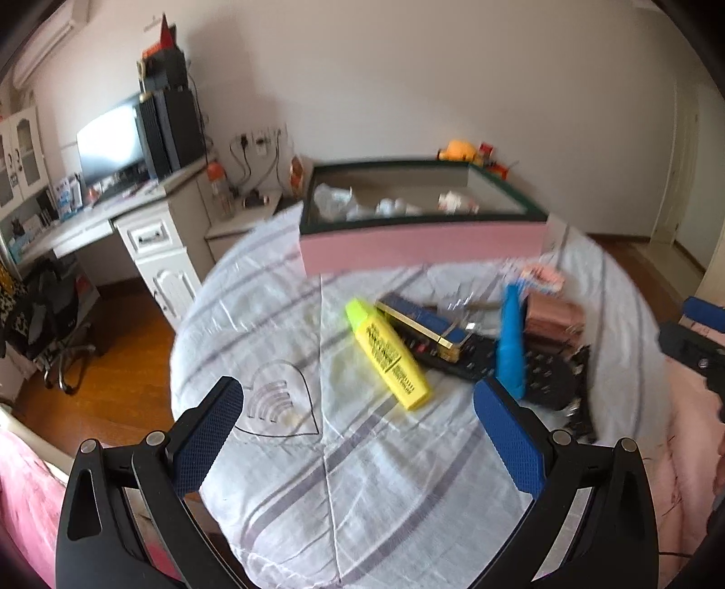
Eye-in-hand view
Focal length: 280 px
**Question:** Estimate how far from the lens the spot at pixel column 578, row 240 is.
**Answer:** around 12.2 in

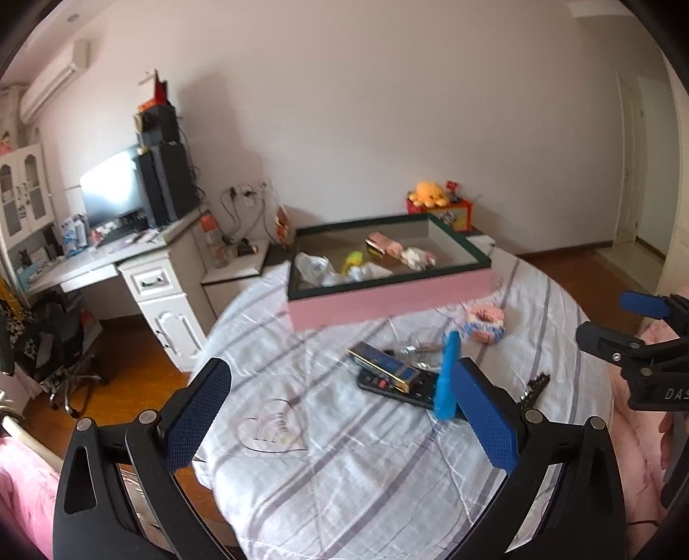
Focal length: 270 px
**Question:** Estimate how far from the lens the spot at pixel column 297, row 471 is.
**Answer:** around 6.9 in

